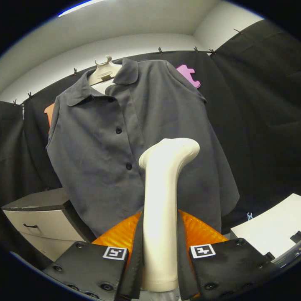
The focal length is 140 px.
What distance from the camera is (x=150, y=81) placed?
0.347 m

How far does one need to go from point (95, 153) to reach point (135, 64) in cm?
33.2

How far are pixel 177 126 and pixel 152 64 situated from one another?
0.881ft

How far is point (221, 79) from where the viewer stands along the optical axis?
100.1 cm

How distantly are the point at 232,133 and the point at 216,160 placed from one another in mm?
912

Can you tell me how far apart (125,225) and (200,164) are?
244 mm

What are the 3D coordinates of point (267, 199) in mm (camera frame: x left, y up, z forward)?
(-1164, -558, 897)

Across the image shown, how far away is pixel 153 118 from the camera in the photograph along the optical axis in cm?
33.1

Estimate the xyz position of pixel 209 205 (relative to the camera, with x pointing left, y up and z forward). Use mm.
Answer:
(-144, -155, 291)

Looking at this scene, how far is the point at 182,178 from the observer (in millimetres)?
313

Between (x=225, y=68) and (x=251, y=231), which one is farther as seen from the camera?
(x=225, y=68)

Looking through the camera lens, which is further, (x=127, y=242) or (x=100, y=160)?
(x=100, y=160)

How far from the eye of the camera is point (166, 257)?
2.67 inches

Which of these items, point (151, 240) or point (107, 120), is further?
point (107, 120)

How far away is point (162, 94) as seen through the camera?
336 millimetres

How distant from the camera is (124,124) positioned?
1.085ft

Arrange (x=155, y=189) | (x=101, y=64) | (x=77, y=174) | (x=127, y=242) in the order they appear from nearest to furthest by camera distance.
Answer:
(x=127, y=242) < (x=155, y=189) < (x=77, y=174) < (x=101, y=64)

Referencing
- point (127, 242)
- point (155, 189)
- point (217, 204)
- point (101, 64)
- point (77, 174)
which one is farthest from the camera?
point (101, 64)

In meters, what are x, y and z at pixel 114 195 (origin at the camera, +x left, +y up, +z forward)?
(0.094, -0.129, 0.321)

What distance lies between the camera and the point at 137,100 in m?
0.338

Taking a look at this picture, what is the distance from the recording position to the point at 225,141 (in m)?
1.018

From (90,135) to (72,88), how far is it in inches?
9.02

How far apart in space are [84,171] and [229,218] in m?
1.409
